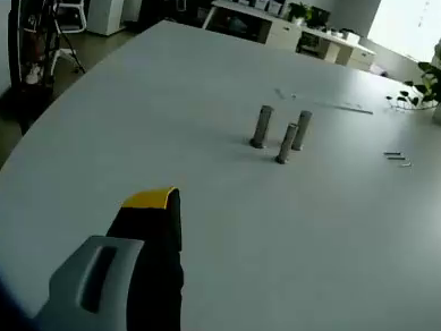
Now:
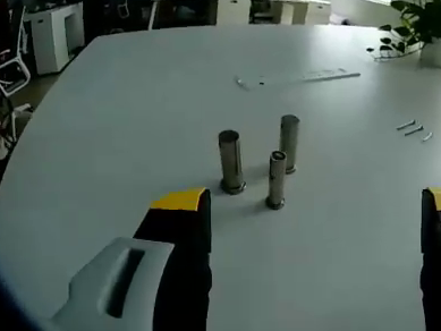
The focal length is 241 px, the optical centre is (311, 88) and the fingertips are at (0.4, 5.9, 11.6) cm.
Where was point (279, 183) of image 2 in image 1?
[287, 148]
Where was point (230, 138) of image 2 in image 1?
[267, 111]
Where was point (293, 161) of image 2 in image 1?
[299, 143]
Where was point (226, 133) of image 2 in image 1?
[266, 107]
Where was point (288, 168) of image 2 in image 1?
[295, 145]
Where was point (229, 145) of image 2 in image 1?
[265, 115]
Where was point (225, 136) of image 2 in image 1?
[264, 108]
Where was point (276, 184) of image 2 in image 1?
[285, 147]
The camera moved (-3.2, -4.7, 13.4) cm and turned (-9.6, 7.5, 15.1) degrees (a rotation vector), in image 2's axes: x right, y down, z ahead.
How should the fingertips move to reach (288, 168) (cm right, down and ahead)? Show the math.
Match in image 1: (295, 145)
Lens distortion: small
Corrected for the turn = (295, 145) rotated by (9.6, -7.5, -15.1) degrees = (274, 111)
Shift in y = 111 - 168 = -57 px
Pixels from centre = 111 - 88 = 23 px
Depth = (focal length * move down - pixels from centre * move ahead) / shift = (241 * (-4.7) - 23 * 13.4) / (-57) = (-1132.7 - 308.2) / (-57) = -1440.9 / (-57) = 25.3 cm
Right of the camera ~ -2.5 cm
Down from the camera ~ 8.8 cm
From the fingertips = (right, down, depth) - fingertips = (-2.5, 8.8, 25.3) - (0.4, 5.9, 11.6) = (-2.9, 2.9, 13.7) cm
If I closed now, would that point be between the fingertips? no
